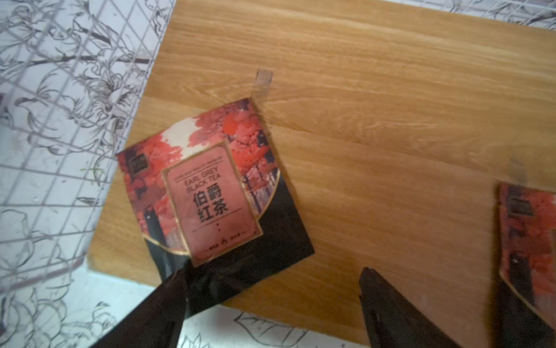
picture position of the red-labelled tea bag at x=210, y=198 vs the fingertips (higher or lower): higher
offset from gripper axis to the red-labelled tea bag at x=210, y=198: left by 3.3 cm and up by 3.0 cm
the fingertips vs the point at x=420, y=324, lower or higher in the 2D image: higher
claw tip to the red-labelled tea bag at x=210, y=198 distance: 5.0 cm
